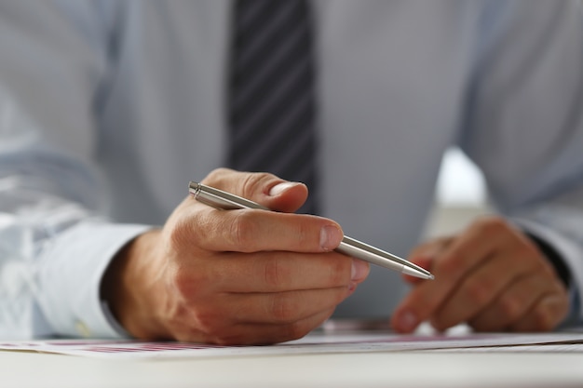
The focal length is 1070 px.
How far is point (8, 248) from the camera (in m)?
0.663
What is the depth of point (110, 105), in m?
0.897
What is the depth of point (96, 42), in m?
0.858
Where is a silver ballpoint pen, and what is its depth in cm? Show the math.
Pixel: (343, 248)
Endpoints: (188, 185), (432, 276)
Size in the image = sqrt((432 - 188)^2 + (276 - 185)^2) = 260 px
Physical size: about 12.4 cm
Distance = focal length * physical size / size in the image = 1070 * 12.4 / 260 = 51.0 cm
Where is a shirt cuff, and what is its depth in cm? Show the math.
Pixel: (82, 278)
Endpoints: (65, 335), (98, 222)
Size in the image = sqrt((98 - 65)^2 + (335 - 222)^2) = 118 px
Physical size: about 6.9 cm
Distance = focal length * physical size / size in the image = 1070 * 6.9 / 118 = 62.6 cm
